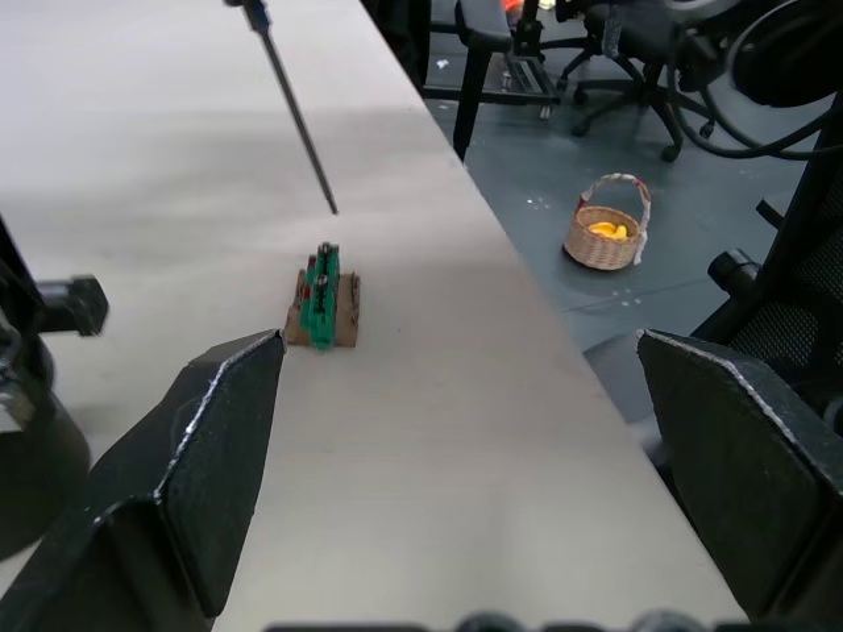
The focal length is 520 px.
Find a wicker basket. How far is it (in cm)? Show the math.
Position in the image: (596, 250)
Edge pixels: (576, 211), (646, 231)
Apparent size = √((646 − 576)² + (231 − 211)²) = 73 px
Actual size ≈ 18.6 cm
Depth = focal length × actual size / apparent size = 520 × 18.6 / 73 = 132.5 cm
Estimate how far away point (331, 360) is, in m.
0.188
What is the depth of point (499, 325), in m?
0.205
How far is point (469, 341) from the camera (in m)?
0.198
